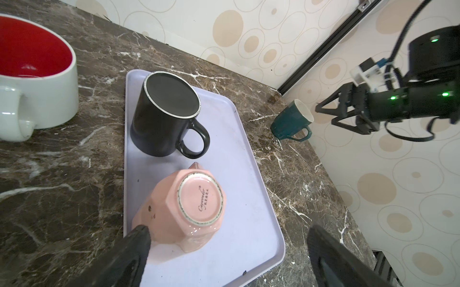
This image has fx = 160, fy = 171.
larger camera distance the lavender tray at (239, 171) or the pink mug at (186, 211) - the lavender tray
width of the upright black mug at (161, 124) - 9.3cm
